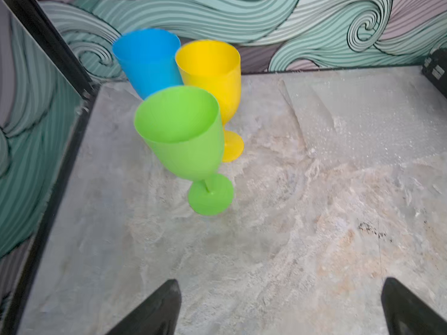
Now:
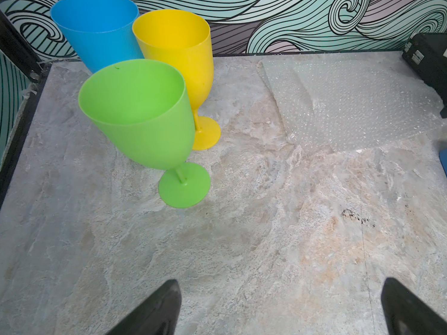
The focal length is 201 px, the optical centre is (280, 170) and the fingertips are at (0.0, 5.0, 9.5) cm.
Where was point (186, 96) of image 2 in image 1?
[220, 118]
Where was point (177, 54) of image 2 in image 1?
[213, 80]
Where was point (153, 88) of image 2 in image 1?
[191, 110]
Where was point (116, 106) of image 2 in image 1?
[161, 126]
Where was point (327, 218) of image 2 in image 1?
[344, 231]
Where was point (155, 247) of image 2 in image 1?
[184, 250]
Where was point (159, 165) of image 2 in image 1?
[191, 177]
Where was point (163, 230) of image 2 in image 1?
[191, 235]
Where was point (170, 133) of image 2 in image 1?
[206, 151]
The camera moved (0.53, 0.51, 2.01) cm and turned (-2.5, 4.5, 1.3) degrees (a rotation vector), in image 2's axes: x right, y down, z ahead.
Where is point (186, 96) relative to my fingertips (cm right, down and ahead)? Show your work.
Same point in image 1: (220, 118)
Lens distortion: small
Corrected for the turn = (220, 118) rotated by (2.5, -4.5, -1.3) degrees = (200, 109)
Shift in x = 200 − 186 = 14 px
Pixels from centre = 200 − 280 = -80 px
Depth = (focal length × move right − pixels from centre × move ahead) ÷ shift = (201 × 0.53 − (-80) × 2.01) ÷ 14 = (106.53 − (-160.8)) ÷ 14 = 267.33 ÷ 14 = 19.1 cm
Right of the camera ≈ -8.9 cm
Down from the camera ≈ -6.5 cm
From the fingertips = (right, down, depth) − fingertips = (-8.9, -6.5, 19.1) − (0.0, 5.0, 9.5) = (-8.9, -11.5, 9.6) cm
Between the fingers? no
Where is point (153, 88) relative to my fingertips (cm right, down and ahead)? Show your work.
Same point in image 1: (191, 110)
Lens distortion: small
Corrected for the turn = (191, 110) rotated by (2.5, -4.5, -1.3) degrees = (168, 100)
Shift in x = 168 − 153 = 15 px
Pixels from centre = 168 − 280 = -112 px
Depth = (focal length × move right − pixels from centre × move ahead) ÷ shift = (201 × 0.53 − (-112) × 2.01) ÷ 15 = (106.53 − (-225.12)) ÷ 15 = 331.65 ÷ 15 = 22.1 cm
Right of the camera ≈ -14.0 cm
Down from the camera ≈ -8.5 cm
From the fingertips = (right, down, depth) − fingertips = (-14.0, -8.5, 22.1) − (0.0, 5.0, 9.5) = (-14.0, -13.5, 12.6) cm
Between the fingers? no
